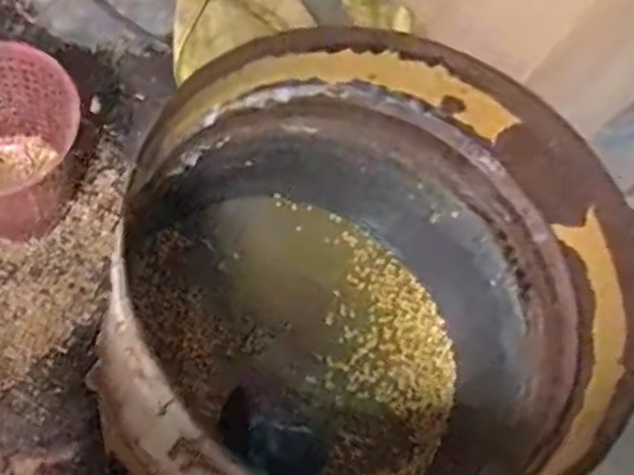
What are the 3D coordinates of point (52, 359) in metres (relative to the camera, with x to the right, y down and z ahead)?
(-0.484, 0.223, 1.154)

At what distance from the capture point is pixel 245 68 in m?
0.851

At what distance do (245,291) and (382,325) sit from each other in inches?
9.30

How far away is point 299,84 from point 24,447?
749mm

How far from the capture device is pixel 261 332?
1114mm

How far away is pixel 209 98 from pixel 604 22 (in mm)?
713

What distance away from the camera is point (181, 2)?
1406 millimetres

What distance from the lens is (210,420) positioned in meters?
1.009

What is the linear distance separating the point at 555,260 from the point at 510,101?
0.215 m

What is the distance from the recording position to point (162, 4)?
4.924 ft

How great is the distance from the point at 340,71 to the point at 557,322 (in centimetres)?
43.2

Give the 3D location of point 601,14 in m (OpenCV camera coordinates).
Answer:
(0.411, -0.334, 1.210)

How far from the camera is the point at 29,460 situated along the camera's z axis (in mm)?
1063

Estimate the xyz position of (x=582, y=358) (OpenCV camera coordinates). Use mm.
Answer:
(301, 150, 894)

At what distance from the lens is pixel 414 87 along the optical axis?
96.8 cm

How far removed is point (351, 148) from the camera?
1.138 metres

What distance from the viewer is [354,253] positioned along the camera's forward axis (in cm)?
122.9
